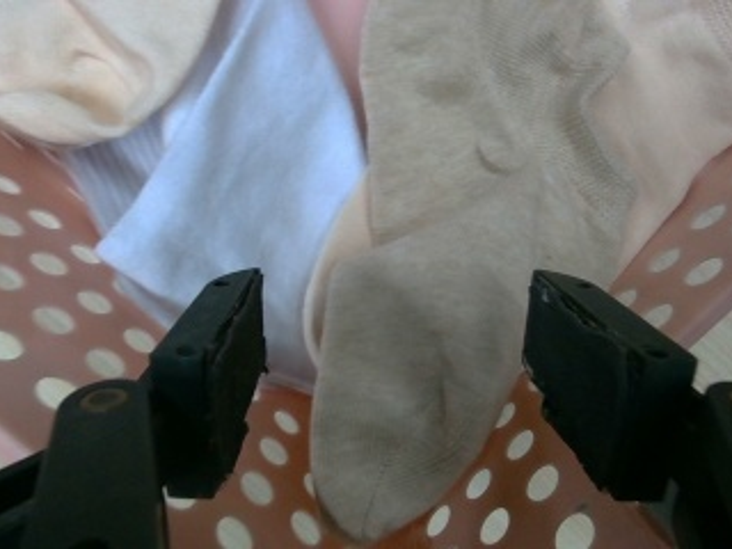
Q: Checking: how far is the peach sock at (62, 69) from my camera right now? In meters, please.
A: 0.128m
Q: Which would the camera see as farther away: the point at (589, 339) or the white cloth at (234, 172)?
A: the white cloth at (234, 172)
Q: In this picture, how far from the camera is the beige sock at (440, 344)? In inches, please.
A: 4.9in
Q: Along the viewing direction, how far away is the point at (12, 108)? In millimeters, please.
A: 126mm
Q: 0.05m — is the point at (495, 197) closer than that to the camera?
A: nope
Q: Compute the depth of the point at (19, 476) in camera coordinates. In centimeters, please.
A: 5.9cm
